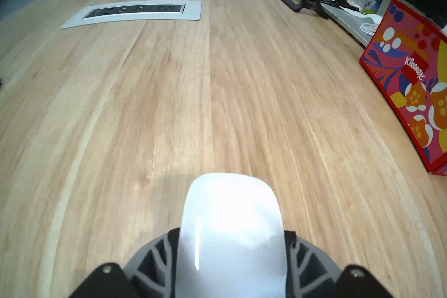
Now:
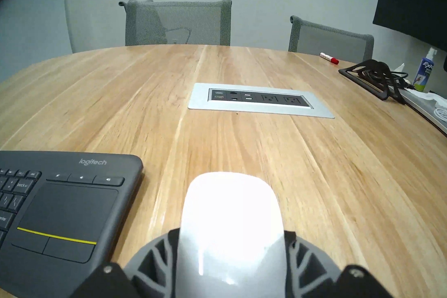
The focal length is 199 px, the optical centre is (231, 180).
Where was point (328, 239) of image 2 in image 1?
[76, 109]
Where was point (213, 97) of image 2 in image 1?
[88, 16]
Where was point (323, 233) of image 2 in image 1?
[75, 105]
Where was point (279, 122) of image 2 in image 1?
[129, 26]
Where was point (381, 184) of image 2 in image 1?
[185, 70]
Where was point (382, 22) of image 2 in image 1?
out of view
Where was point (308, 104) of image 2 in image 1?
[181, 10]
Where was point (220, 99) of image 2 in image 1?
[93, 16]
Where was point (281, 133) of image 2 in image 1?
[119, 35]
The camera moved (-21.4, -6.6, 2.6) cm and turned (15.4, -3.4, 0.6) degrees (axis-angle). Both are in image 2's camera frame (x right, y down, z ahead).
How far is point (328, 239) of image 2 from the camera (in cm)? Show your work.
In image 1: (76, 109)
Lens distortion: too large to triangulate
Estimated depth ≈ 15.8 cm
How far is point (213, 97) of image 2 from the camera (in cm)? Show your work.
In image 1: (88, 16)
Lens distortion: too large to triangulate
Estimated depth ≈ 34.2 cm
